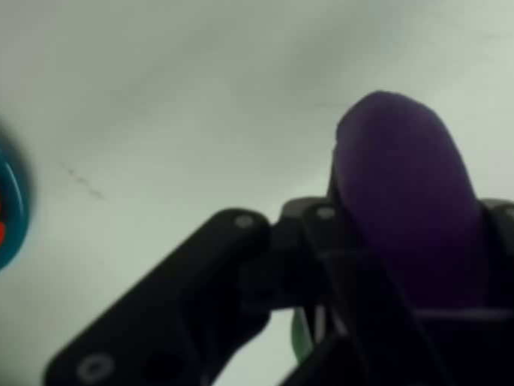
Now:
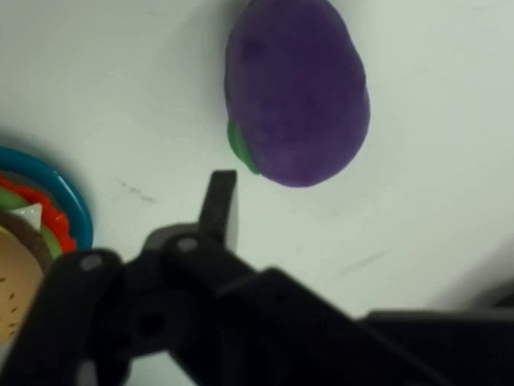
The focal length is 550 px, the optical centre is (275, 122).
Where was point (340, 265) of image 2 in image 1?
hidden
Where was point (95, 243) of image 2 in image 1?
[31, 233]
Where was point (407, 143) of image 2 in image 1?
hidden
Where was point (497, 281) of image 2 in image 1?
hidden
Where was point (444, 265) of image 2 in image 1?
hidden
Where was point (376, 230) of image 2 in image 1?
hidden
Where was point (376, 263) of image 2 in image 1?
hidden
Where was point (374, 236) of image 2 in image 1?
hidden
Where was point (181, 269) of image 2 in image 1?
on the gripper
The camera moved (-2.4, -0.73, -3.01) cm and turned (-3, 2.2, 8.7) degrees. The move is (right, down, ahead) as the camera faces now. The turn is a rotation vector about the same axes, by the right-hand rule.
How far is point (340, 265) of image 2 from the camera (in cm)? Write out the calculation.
Match in image 1: hidden, so can't triangulate
Depth ≈ 32.3 cm
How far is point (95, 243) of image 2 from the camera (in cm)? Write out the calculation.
Match in image 1: (31, 233)
Lens distortion: small
With the camera's turn undone = (31, 233) rotated by (3, -2.2, -8.7) degrees = (26, 242)
Shift in x = 26 - 95 = -69 px
Pixels from centre = 26 - 275 = -249 px
Depth = (focal length · move right - pixels from centre · move ahead) / shift = (550 · (-2.4) - (-249) · (-3.01)) / (-69) = (-1320 - 749.49) / (-69) = -2069.49 / (-69) = 30.0 cm
